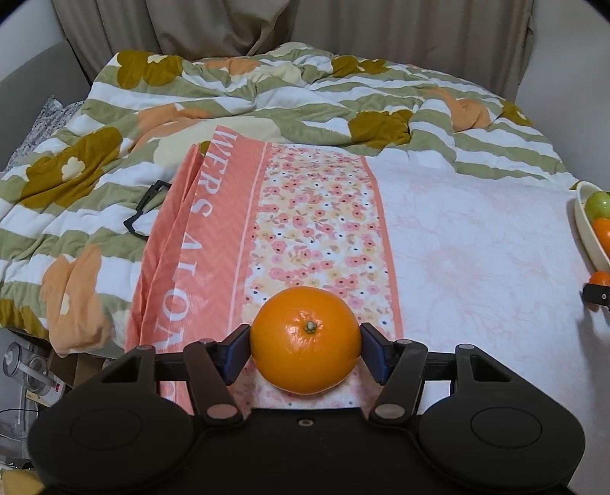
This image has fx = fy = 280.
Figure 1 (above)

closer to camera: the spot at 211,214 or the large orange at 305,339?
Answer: large orange at 305,339
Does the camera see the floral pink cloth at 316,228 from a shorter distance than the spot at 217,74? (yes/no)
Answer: Yes
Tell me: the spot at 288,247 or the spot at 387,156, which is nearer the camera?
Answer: spot at 288,247
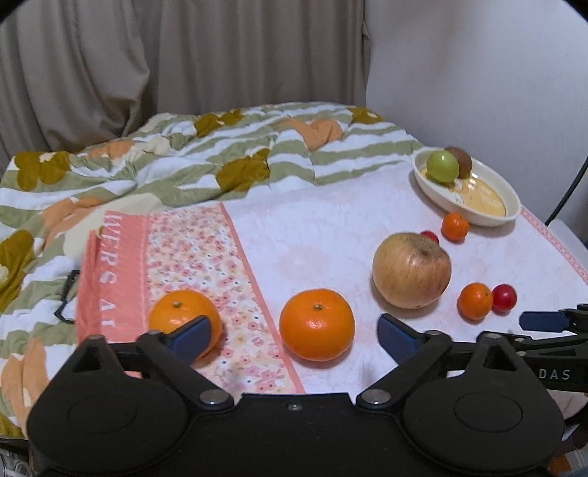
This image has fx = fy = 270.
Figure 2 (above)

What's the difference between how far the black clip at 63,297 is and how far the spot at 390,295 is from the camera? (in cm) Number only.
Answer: 22.7
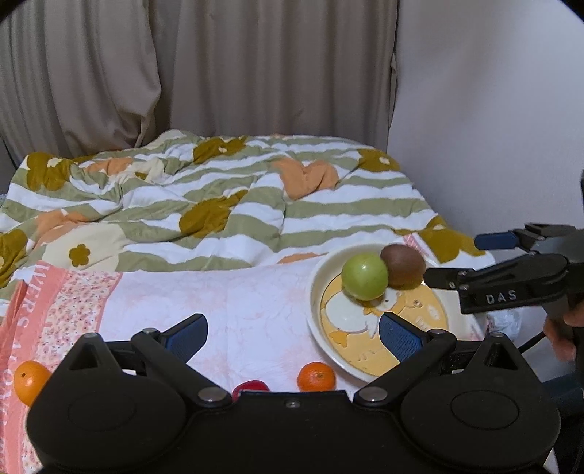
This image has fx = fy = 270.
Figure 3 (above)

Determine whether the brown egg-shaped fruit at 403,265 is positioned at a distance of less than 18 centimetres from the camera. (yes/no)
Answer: No
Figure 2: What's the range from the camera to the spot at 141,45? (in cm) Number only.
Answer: 73.5
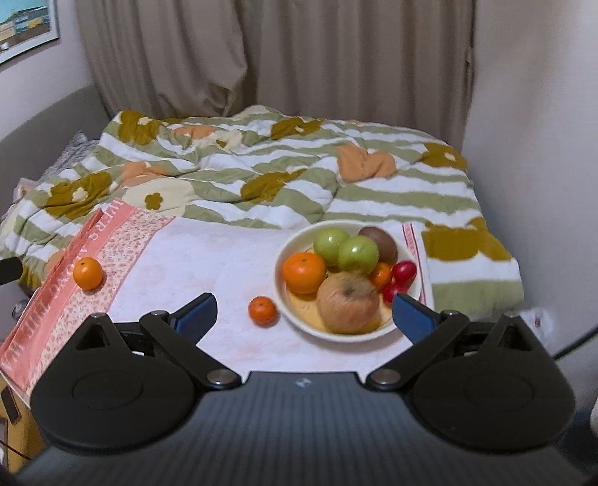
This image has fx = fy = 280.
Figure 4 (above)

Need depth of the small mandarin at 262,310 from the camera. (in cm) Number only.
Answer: 33.1
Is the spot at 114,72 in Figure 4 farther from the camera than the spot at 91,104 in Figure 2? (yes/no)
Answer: Yes
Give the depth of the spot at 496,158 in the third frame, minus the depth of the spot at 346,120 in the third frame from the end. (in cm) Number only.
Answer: -36.9
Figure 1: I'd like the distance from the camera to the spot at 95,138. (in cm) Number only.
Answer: 55.2
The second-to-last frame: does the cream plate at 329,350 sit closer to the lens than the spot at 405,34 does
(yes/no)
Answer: Yes
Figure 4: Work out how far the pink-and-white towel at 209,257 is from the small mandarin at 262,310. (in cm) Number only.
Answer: 14.9
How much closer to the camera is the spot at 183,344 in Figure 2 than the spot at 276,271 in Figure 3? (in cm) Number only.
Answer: 25.5
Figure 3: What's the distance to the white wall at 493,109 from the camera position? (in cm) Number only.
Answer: 58.2
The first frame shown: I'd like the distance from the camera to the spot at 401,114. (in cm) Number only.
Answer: 64.2
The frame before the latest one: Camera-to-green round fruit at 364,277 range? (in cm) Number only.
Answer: 29.2
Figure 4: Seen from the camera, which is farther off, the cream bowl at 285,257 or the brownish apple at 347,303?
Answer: cream bowl
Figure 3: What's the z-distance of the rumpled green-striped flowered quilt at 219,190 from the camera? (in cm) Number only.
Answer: 80.4
